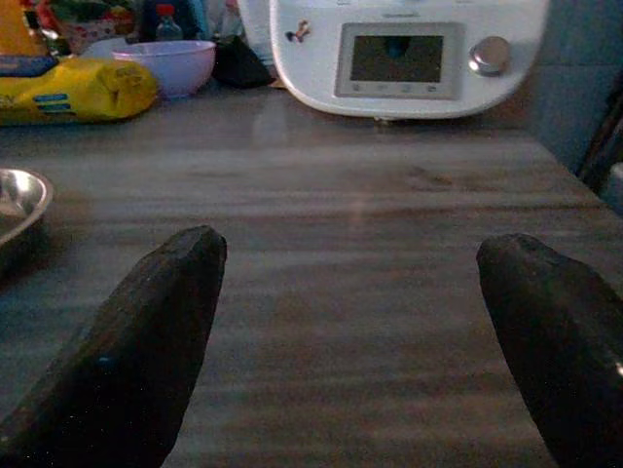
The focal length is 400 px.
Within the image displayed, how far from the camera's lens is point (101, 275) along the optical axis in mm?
209

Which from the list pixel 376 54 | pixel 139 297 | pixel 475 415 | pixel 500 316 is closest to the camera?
pixel 139 297

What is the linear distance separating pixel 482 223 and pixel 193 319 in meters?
0.214

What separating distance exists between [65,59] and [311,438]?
0.514m

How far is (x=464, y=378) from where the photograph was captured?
14.9 centimetres

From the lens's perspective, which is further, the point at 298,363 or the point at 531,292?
the point at 298,363

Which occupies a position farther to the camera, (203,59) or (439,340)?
(203,59)

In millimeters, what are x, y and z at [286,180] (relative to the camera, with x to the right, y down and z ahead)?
(-17, -37, 307)

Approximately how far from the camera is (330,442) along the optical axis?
129 mm

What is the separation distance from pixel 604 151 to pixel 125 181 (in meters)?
0.688

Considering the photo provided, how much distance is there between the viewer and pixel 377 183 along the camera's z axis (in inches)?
11.71

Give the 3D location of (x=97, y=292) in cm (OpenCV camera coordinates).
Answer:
(-10.5, 3.2, 19.8)

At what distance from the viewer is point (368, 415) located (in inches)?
5.40

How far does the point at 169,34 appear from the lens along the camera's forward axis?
609 mm

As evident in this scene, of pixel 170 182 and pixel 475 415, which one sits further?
pixel 170 182

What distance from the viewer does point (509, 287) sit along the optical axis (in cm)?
8.5

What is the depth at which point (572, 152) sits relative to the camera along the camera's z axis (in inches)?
27.33

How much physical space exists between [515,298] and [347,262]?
134 mm

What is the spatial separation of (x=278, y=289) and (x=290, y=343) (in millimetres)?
37

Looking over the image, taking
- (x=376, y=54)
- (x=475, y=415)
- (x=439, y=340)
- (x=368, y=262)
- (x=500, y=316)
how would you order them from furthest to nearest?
(x=376, y=54)
(x=368, y=262)
(x=439, y=340)
(x=475, y=415)
(x=500, y=316)

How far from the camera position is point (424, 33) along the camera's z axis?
393mm

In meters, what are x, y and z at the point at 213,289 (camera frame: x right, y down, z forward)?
(-0.022, 0.014, 0.092)

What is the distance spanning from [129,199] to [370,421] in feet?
0.750
